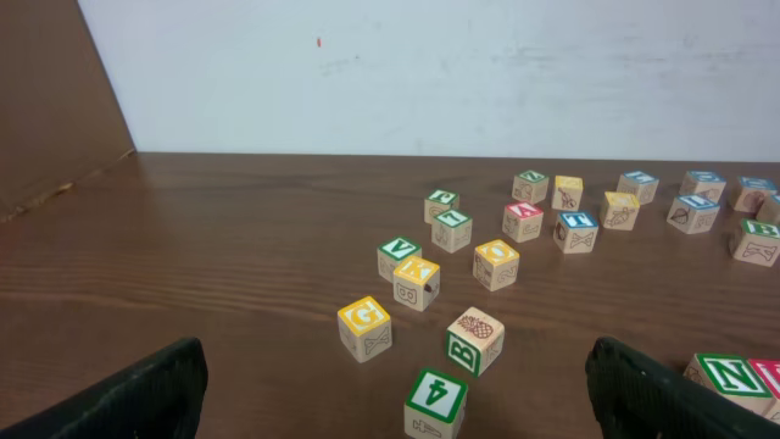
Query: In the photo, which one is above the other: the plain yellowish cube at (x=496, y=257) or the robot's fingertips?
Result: the plain yellowish cube at (x=496, y=257)
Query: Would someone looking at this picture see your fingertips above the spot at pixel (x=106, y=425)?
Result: yes
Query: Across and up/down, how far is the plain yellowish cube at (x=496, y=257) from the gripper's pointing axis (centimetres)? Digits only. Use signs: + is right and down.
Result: 9.0, 10.9
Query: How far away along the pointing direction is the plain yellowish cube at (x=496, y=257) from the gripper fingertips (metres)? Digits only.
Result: 0.224
